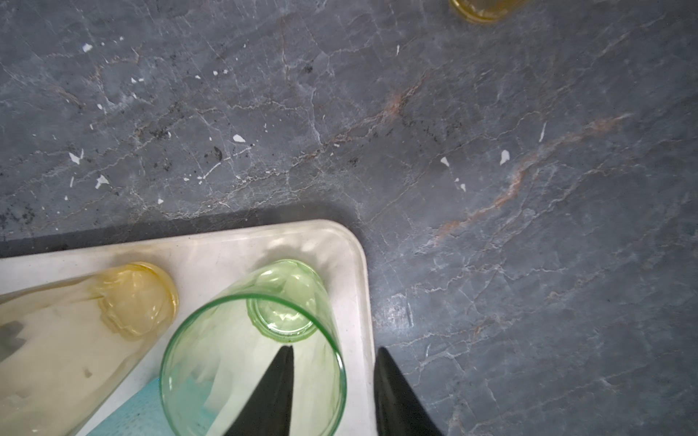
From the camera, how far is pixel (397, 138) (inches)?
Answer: I'd say 7.5 in.
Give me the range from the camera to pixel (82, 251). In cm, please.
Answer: 18.6 cm from the camera.
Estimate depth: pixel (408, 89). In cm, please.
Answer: That's 18.5 cm.
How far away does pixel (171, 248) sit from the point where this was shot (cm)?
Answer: About 19.3 cm from the camera.
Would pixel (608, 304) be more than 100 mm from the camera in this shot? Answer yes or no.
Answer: Yes
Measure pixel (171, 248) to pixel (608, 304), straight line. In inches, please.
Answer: Looks like 14.4 in.
